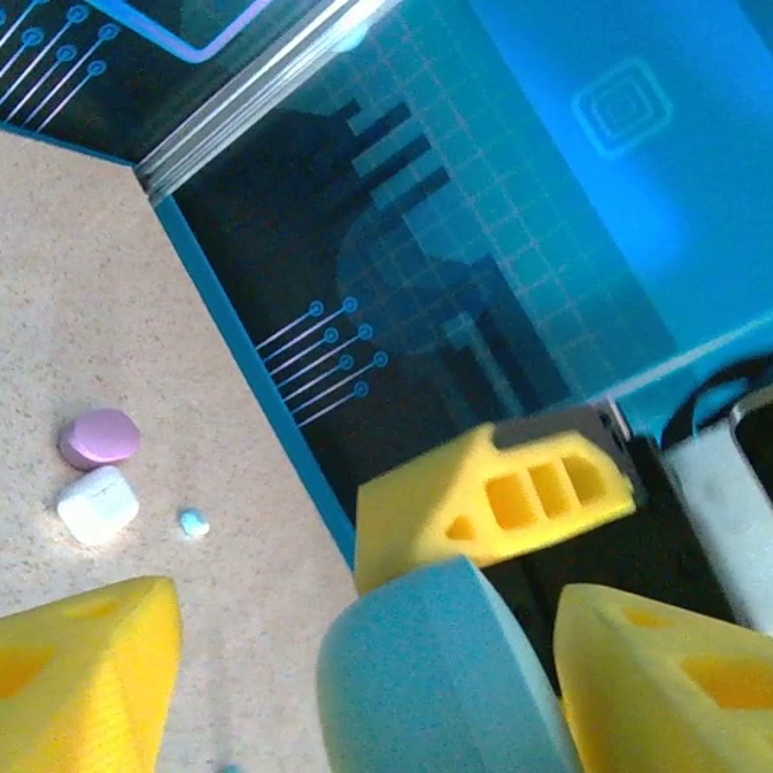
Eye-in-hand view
(1) narrower than 90 mm, the rounded purple case located at (99, 435)? Reply YES or NO.
Solution: YES
(2) Say the depth of the rounded purple case located at (99, 435). Answer in a sentence.
Solution: From the viewpoint of this photo, the rounded purple case located at (99, 435) is 454 mm away.
(3) Between the rounded purple case located at (99, 435) and the white case located at (95, 504), how far is it? Answer in a sentence.
Solution: Taking depth into account, the white case located at (95, 504) and the rounded purple case located at (99, 435) are 55 mm apart.
(4) What's the span of the rounded purple case located at (99, 435) along its longest direction? Answer in a sentence.
Solution: At full length, the rounded purple case located at (99, 435) measures close to 60 mm.
